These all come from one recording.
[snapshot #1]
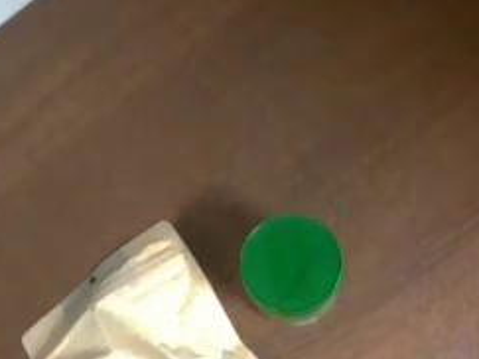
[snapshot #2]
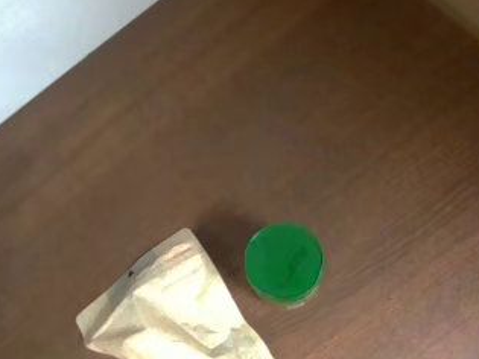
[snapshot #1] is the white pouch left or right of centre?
left
